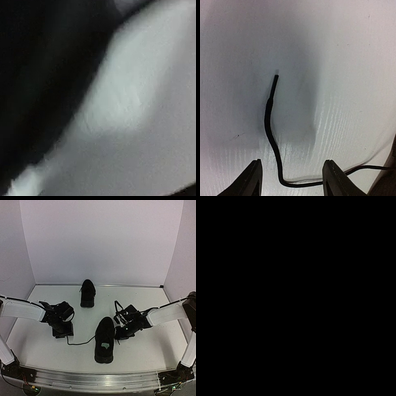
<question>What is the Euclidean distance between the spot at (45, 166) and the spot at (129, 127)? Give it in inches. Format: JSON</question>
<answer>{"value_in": 1.1}</answer>
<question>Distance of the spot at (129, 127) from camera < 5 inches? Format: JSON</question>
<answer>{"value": true}</answer>
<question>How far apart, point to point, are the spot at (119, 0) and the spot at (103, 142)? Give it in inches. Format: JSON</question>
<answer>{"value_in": 1.5}</answer>
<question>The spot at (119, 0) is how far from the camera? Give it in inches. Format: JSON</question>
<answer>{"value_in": 3.5}</answer>
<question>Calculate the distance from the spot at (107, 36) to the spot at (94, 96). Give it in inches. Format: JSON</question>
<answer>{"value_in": 0.7}</answer>
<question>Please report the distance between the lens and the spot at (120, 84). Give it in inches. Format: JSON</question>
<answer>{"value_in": 3.6}</answer>
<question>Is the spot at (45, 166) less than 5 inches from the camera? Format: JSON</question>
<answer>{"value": true}</answer>
